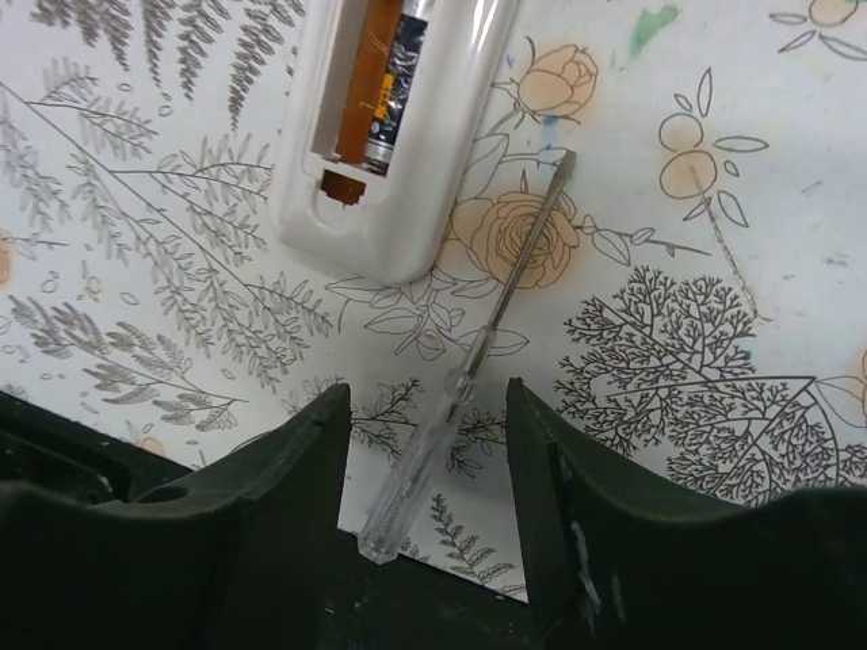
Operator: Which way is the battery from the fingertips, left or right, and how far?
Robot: 0.5 cm to the left.
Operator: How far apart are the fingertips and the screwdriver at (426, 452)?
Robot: About 2.9 cm.
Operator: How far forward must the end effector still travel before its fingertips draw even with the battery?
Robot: About 4.7 cm.
